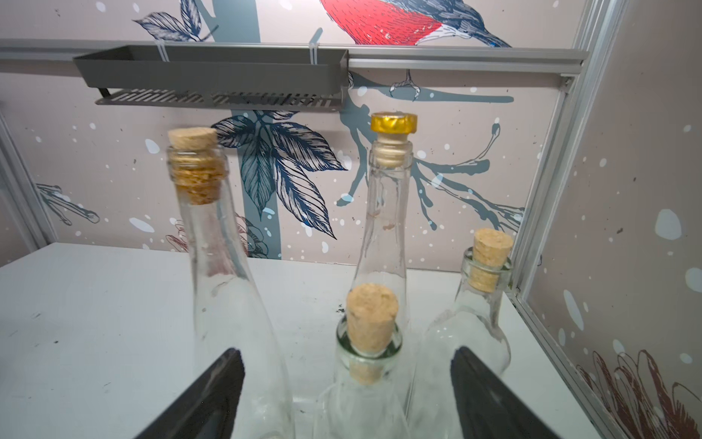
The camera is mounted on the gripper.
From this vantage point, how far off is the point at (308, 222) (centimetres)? 62
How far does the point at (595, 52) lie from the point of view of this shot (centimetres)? 41
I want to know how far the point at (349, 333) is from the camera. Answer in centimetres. 11
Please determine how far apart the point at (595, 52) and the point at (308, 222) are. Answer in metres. 0.60
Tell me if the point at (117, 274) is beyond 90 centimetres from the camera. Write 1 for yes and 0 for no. 0
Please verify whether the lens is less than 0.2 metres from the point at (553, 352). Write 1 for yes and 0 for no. 0
